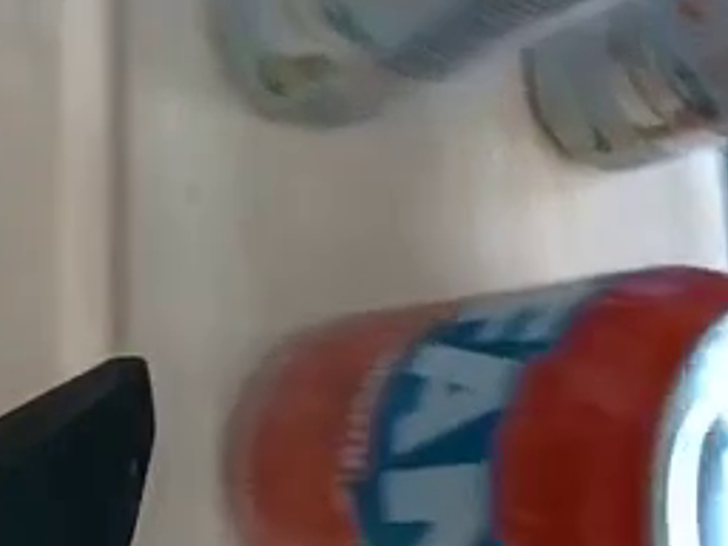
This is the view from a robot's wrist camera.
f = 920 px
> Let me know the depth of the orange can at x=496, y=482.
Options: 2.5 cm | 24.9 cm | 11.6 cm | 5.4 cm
11.6 cm
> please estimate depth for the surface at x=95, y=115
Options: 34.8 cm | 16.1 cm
34.8 cm
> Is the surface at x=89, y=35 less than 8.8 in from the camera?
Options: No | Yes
No
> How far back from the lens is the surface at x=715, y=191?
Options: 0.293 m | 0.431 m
0.293 m
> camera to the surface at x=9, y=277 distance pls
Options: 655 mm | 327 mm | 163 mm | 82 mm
327 mm
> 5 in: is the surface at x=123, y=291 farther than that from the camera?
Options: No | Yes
Yes
